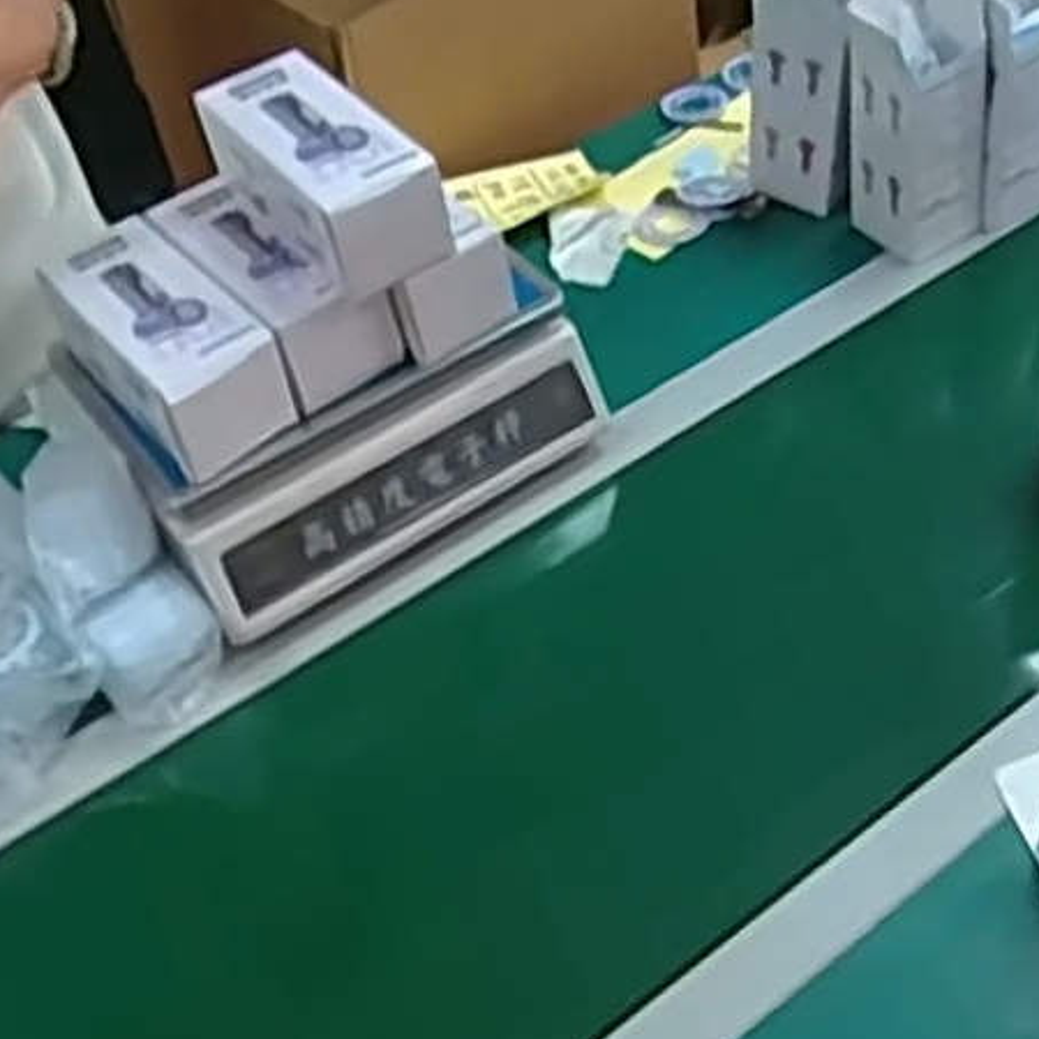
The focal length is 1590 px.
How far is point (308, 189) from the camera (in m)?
0.91
